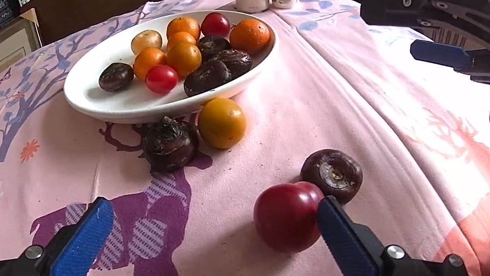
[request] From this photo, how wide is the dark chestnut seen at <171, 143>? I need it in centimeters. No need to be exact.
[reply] around 4 cm
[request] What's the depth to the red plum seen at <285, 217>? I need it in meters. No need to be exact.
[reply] around 0.11 m
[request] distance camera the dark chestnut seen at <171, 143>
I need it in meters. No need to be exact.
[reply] around 0.18 m
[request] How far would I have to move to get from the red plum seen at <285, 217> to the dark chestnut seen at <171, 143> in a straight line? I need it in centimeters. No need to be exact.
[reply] around 10 cm
